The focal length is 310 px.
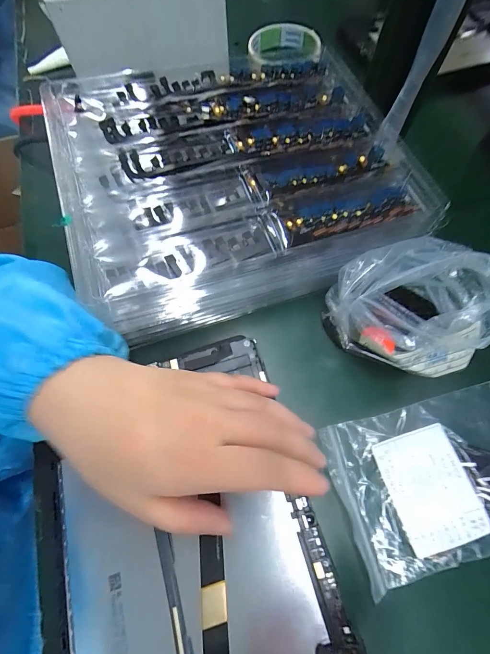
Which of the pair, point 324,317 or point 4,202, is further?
point 4,202

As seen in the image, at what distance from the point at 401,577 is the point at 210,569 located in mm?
118

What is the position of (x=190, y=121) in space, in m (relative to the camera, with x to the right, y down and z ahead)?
(-0.046, -0.172, 0.263)

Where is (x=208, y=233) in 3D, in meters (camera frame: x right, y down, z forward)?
(-0.026, -0.068, 0.228)

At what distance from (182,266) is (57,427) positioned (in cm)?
13.6

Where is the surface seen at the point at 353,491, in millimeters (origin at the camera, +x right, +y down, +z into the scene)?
(73, 110, 207)

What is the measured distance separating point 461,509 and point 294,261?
0.198 m

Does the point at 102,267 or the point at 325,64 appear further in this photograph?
the point at 325,64

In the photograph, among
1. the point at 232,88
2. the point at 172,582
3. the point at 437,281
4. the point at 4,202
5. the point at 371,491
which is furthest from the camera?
the point at 4,202

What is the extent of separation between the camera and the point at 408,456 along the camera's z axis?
0.690 feet

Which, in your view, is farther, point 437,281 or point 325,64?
point 325,64

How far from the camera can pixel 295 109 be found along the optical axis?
0.909 ft

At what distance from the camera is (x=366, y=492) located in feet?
0.683

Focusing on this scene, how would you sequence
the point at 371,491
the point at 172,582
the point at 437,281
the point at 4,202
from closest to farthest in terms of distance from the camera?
the point at 172,582 < the point at 371,491 < the point at 437,281 < the point at 4,202

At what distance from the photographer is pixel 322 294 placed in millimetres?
253

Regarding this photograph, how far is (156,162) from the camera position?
24.3cm

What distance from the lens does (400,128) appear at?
0.905 ft

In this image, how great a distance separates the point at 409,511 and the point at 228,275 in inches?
8.06

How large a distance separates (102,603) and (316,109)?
39.6 cm

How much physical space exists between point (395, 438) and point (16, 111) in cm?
51.7

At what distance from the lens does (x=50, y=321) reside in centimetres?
17.7

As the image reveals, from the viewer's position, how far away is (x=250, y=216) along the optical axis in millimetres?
232

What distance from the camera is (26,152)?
1.111ft
